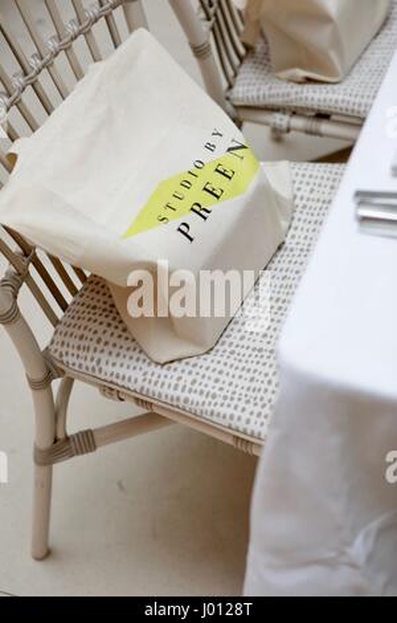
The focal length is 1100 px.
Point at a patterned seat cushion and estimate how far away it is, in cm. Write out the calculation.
Location: (237, 350)
Opposite edges: (113, 385), (343, 167)
Apparent span = √((343 - 113)² + (385 - 167)²) = 317 px
True span ≈ 47.8 cm
Depth = focal length × true span / apparent span = 1100 × 47.8 / 317 = 165.9 cm
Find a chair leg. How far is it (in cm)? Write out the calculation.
Location: (43, 471)
Opposite edges: (40, 560), (45, 383)
Apparent span = √((45 - 40)² + (560 - 383)²) = 177 px
True span ≈ 29.9 cm
Depth = focal length × true span / apparent span = 1100 × 29.9 / 177 = 185.8 cm
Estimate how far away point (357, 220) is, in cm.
141.5
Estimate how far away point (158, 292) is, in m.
1.59
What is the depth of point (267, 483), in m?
1.39
